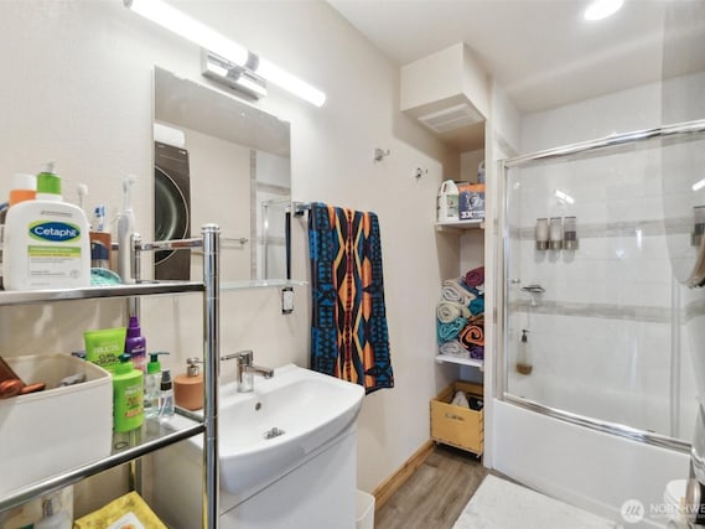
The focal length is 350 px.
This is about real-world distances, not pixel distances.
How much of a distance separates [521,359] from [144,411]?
2213 millimetres

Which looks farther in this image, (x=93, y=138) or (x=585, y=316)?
(x=585, y=316)

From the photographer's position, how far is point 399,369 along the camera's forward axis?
1953mm

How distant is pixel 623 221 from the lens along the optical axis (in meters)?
2.22

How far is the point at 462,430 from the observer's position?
85.2 inches

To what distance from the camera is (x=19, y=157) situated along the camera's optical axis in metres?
0.70

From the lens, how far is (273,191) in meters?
1.25

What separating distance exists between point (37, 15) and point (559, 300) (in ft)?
8.96

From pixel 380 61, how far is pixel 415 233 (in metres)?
0.94

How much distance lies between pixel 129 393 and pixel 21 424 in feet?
0.55

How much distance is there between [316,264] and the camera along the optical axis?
4.41ft

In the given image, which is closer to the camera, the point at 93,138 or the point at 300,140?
the point at 93,138

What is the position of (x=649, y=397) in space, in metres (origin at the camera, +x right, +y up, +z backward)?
(1.74, -0.78, -2.12)

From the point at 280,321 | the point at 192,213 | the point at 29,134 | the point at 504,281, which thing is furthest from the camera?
the point at 504,281

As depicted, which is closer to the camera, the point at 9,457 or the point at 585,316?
the point at 9,457

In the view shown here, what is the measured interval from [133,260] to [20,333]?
0.83 feet

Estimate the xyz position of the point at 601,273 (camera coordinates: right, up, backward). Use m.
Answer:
(1.55, -0.05, -2.26)

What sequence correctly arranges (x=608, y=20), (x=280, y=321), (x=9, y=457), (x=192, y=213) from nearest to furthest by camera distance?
1. (x=9, y=457)
2. (x=192, y=213)
3. (x=280, y=321)
4. (x=608, y=20)

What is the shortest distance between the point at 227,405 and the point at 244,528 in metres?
0.30

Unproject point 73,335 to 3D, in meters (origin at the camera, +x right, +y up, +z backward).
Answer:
(-0.64, -0.16, -0.77)

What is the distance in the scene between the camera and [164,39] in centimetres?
94

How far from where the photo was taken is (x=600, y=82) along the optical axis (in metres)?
2.21

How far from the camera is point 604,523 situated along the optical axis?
67.4 inches
